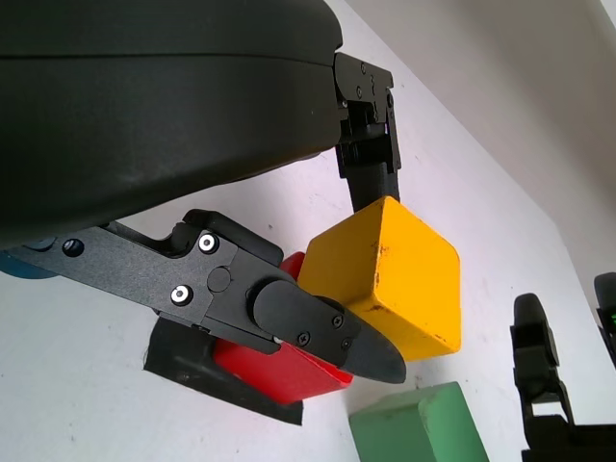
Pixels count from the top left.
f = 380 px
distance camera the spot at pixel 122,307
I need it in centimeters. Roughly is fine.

The camera is 15 centimetres from the spot at pixel 122,307.

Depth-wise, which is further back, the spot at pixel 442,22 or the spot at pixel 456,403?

Probably the spot at pixel 442,22.

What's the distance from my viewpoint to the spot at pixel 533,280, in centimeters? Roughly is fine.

Looks like 52 centimetres.

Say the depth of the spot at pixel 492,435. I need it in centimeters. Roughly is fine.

30 centimetres from the camera.

